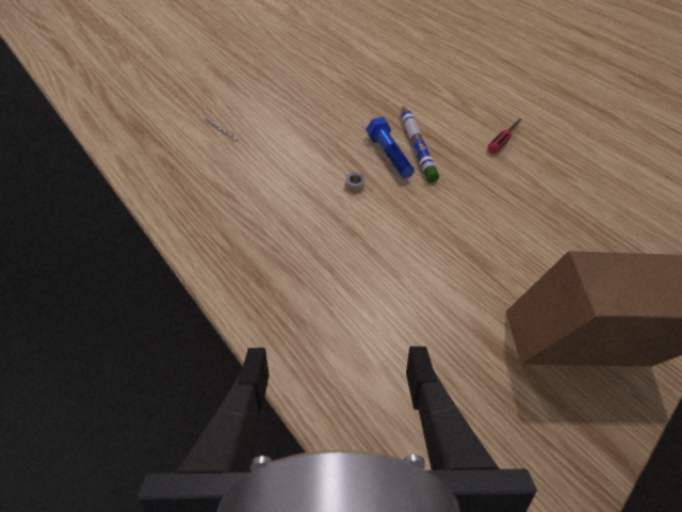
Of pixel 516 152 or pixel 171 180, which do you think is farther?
pixel 516 152

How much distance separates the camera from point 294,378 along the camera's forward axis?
26.7cm

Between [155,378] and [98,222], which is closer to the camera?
[155,378]

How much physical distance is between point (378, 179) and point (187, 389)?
1054 millimetres

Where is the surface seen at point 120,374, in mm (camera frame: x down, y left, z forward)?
(382, 708, 1156)

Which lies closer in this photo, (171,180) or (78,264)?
(171,180)

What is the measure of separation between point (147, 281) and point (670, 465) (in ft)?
4.85

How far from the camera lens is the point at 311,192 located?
1.215 feet

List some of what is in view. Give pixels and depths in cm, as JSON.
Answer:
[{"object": "screwdriver", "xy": [502, 139], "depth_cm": 41.4}, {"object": "nut", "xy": [352, 179], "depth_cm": 37.9}, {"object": "box", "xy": [601, 312], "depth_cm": 20.7}, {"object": "marker", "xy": [419, 146], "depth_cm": 40.1}, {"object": "bolt", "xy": [389, 146], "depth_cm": 38.9}]

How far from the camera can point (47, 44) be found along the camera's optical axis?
49.3 centimetres

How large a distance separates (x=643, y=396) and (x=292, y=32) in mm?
608

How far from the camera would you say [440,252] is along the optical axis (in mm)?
338

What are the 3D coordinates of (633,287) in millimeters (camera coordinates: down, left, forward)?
(19, -177, 218)

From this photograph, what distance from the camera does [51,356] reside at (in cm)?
117.5

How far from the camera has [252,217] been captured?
0.35 m

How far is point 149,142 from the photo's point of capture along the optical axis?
398 mm

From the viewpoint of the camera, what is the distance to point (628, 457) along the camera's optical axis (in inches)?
9.87

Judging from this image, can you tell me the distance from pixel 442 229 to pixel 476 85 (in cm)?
27.0
